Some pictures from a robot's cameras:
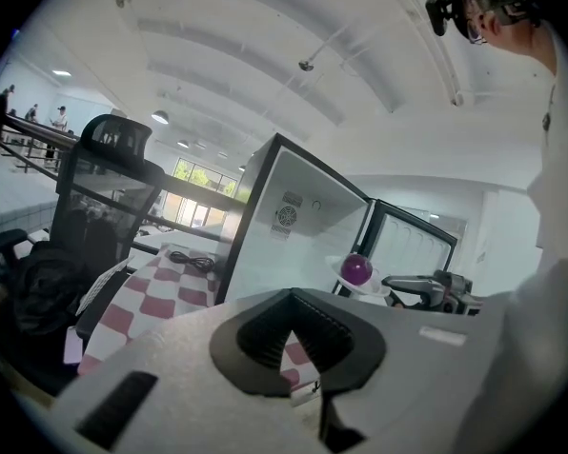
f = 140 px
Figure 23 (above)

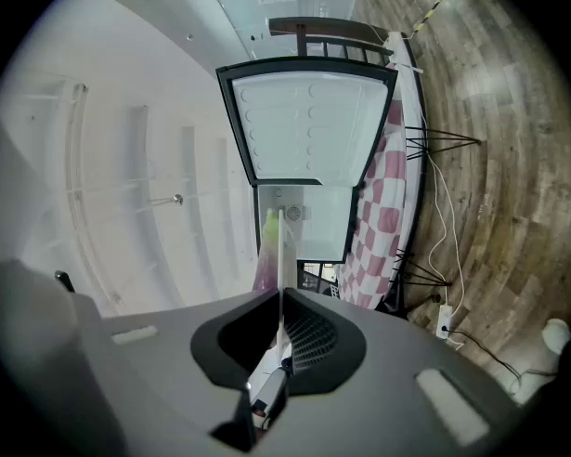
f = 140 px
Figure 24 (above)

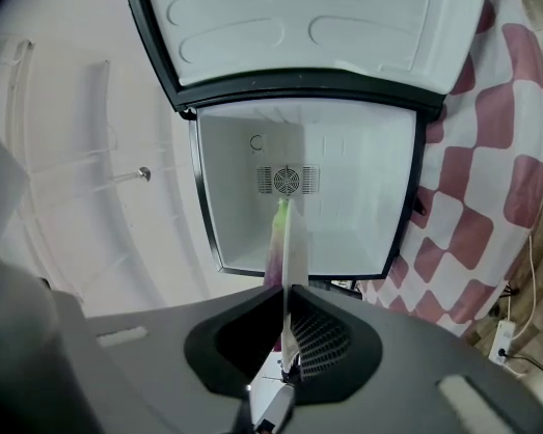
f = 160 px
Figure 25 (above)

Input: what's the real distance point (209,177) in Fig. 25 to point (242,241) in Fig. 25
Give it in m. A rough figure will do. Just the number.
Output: 0.2
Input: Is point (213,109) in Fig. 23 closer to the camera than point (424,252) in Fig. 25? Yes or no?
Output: no
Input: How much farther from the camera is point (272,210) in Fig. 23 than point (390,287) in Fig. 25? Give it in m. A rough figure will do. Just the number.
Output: 0.2
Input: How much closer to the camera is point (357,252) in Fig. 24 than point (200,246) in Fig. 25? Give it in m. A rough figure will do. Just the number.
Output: 2.9
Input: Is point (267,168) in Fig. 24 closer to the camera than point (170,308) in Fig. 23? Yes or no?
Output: no
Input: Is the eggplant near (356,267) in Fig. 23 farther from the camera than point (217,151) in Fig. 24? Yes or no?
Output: no
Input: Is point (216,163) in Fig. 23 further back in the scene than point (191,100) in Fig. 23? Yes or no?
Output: yes
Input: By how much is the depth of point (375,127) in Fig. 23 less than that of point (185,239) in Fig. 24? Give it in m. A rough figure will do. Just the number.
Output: 0.7
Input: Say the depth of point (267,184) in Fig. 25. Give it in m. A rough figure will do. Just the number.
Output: 0.5
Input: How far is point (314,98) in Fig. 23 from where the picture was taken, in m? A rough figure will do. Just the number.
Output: 2.5
